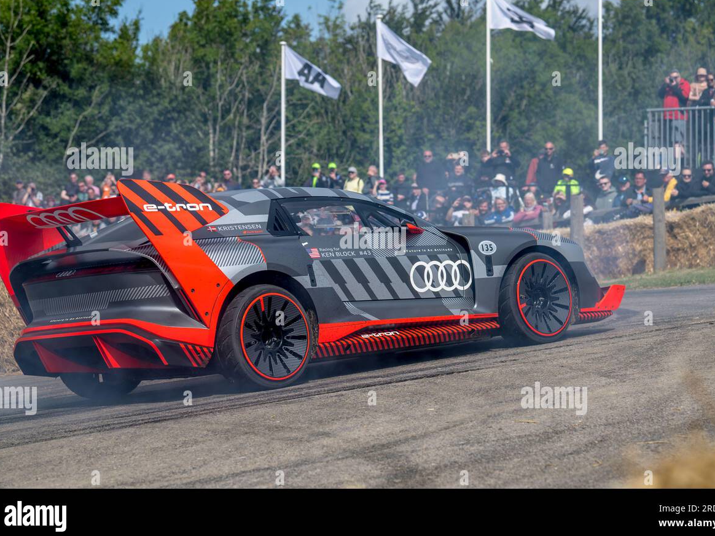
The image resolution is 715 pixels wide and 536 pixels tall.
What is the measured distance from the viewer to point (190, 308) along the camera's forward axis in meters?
6.97

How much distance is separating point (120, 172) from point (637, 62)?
141ft

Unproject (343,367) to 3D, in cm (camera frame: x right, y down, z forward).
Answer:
(-13, 90, 872)

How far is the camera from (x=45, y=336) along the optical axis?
7.29 m

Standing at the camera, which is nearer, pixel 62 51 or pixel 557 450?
pixel 557 450

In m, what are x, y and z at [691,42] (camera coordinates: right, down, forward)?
(23.50, -15.92, 67.57)

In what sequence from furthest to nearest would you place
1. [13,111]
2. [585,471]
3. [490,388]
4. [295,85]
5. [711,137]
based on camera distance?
[295,85]
[13,111]
[711,137]
[490,388]
[585,471]

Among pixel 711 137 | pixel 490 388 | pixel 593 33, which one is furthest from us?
pixel 593 33

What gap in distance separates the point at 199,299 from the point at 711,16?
77.4m

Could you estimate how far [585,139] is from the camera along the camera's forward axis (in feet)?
191

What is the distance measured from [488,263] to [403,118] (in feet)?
130

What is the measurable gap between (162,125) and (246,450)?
40160 mm

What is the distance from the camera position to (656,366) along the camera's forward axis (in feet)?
23.5

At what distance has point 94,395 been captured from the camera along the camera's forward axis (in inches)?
321

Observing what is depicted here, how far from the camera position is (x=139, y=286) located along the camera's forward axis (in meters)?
7.00

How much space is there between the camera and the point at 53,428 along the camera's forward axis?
258 inches

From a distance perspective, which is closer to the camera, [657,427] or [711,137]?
[657,427]

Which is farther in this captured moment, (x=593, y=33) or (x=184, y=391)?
(x=593, y=33)

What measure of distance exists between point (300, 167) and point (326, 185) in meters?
28.4

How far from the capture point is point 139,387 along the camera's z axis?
884 cm

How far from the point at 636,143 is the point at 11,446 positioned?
174 feet

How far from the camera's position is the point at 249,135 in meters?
49.2
